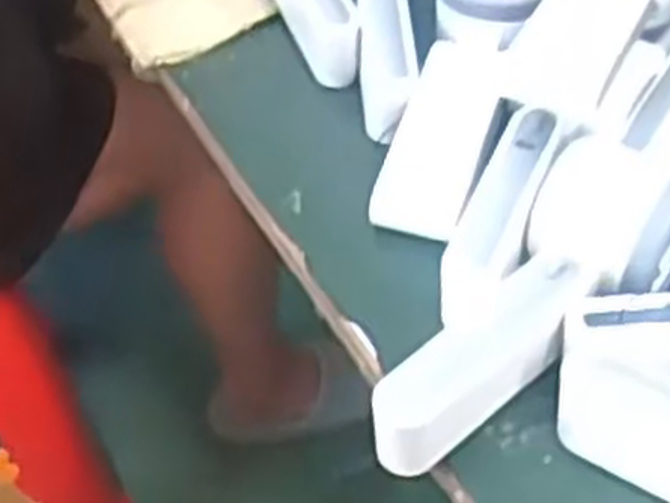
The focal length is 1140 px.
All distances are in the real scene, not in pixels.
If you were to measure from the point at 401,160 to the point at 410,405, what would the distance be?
145 millimetres

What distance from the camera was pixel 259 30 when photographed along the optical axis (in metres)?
0.62

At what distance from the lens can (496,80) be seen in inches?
20.83

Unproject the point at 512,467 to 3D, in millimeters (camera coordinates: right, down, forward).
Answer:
(66, 81, 431)

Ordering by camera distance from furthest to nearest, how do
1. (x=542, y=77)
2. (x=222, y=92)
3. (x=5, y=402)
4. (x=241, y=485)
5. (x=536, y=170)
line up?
(x=241, y=485), (x=5, y=402), (x=222, y=92), (x=542, y=77), (x=536, y=170)

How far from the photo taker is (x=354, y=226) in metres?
0.52

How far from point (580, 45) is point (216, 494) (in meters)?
0.84

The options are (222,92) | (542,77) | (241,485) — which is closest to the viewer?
(542,77)

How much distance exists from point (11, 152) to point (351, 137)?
0.32 meters

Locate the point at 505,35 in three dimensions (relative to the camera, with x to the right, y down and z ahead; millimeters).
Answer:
(81, -103, 550)

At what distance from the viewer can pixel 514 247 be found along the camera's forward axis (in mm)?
460

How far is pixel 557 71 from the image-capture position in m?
0.53

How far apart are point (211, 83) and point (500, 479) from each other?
269 mm

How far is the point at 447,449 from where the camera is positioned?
426 millimetres

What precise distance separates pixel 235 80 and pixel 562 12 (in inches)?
6.58

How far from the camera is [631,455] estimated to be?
0.42 m

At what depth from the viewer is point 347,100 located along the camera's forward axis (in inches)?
22.55

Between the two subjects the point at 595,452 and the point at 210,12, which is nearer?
the point at 595,452

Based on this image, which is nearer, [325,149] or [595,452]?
[595,452]

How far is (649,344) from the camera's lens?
0.42 m

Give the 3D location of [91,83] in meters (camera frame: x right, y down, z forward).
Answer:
(-0.175, -0.121, 0.808)

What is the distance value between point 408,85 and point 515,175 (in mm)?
80

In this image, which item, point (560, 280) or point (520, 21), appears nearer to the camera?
point (560, 280)
